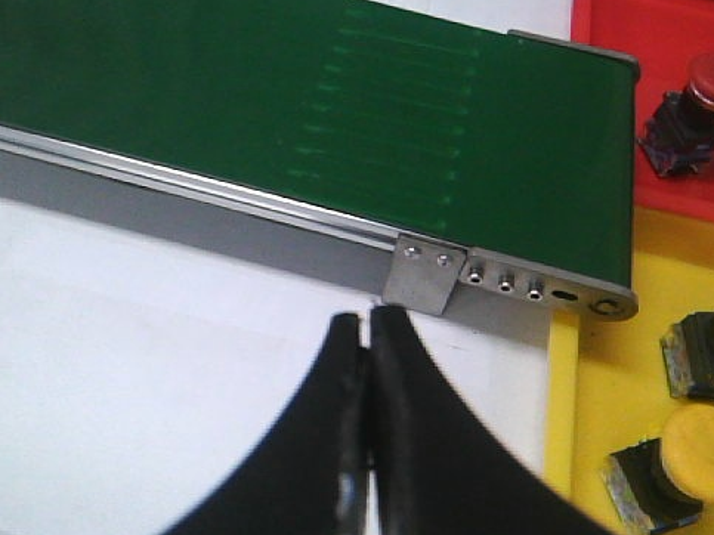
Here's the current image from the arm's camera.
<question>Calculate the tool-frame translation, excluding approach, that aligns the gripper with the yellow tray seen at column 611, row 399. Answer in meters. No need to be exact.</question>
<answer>The sideways and vertical offset from the gripper's axis to the yellow tray seen at column 611, row 399 is 0.13 m to the right and 0.17 m down.</answer>
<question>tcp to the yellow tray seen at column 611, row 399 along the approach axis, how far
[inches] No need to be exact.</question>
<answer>8 in along the approach axis.</answer>
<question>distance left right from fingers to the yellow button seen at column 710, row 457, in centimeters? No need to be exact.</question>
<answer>Roughly 14 cm to the right.</answer>
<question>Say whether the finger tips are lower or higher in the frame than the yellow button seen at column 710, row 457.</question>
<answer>In the frame, the finger tips appear higher than the yellow button seen at column 710, row 457.</answer>
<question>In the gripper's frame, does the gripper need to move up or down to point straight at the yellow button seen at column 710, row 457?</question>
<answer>For pointing at the yellow button seen at column 710, row 457, the required vertical shift in the gripper's own frame is down.</answer>
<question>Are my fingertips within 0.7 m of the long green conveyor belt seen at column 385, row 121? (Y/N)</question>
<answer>Y</answer>
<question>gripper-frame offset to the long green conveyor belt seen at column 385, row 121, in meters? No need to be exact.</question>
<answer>Move the gripper 0.01 m to the right, 0.04 m down and 0.27 m forward.</answer>
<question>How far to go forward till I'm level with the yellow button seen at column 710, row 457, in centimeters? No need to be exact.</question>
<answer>Around 13 cm forward.</answer>
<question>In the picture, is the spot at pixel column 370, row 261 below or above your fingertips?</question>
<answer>In the picture, the spot at pixel column 370, row 261 is above the fingertips.</answer>
